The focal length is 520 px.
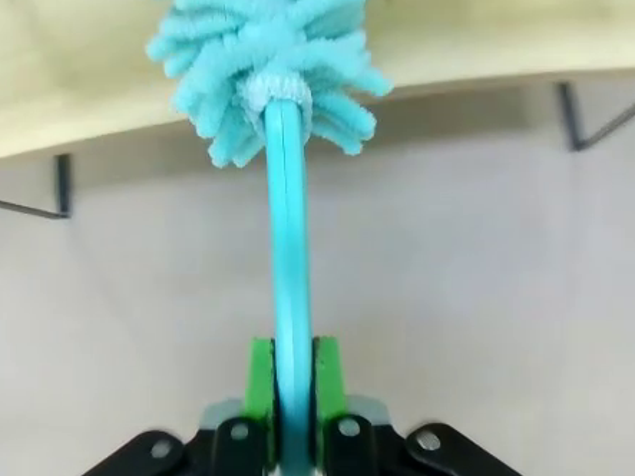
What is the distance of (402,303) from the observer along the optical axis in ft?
1.158

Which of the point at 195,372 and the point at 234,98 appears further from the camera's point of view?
the point at 195,372

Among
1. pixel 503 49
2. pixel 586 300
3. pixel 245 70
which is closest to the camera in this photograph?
pixel 245 70

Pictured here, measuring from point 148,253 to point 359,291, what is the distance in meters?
0.157

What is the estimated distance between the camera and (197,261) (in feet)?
1.208

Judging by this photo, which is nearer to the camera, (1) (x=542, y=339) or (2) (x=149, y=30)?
(2) (x=149, y=30)

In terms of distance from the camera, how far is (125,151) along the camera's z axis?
0.379 meters

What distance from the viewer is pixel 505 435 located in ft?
1.115

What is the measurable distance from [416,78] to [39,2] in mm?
192

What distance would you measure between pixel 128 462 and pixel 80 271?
1.050 ft

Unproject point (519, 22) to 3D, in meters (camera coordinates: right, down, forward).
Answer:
(0.088, -0.090, 0.197)

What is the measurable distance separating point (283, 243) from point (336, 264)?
22.5 cm

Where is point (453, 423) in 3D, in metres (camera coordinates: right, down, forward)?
(0.098, 0.131, 0.344)

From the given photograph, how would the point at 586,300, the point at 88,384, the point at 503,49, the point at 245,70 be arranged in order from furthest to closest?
1. the point at 88,384
2. the point at 586,300
3. the point at 503,49
4. the point at 245,70

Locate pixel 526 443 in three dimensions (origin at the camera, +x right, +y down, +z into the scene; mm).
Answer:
(155, 150, 338)

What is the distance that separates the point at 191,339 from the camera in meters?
0.365

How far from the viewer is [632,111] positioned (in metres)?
0.248

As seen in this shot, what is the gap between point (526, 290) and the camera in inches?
13.61

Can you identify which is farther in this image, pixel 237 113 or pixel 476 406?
pixel 476 406

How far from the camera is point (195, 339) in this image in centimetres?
36.4

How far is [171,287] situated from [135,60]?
197 mm

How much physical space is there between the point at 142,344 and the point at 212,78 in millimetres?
279

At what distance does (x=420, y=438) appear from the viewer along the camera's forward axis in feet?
0.338
